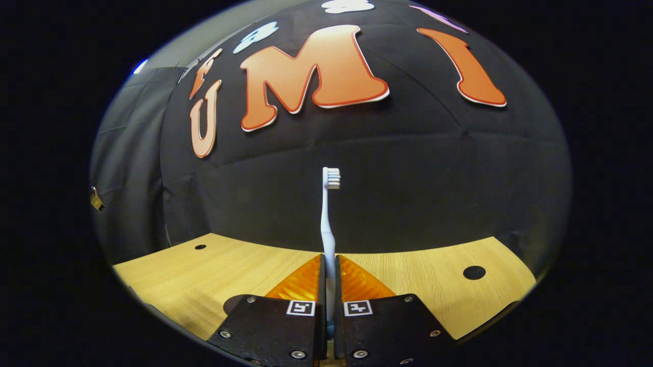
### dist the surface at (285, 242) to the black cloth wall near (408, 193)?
34.4 cm.

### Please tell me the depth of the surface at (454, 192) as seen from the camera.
24.8 cm.

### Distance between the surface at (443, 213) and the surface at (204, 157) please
73.0 cm.

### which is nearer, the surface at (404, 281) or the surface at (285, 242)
The surface at (404, 281).

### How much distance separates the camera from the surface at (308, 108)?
29.0 cm.

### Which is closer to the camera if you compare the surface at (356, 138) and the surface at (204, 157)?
The surface at (356, 138).

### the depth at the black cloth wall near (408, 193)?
28.1 cm.

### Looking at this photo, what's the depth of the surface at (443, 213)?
26.8 cm.

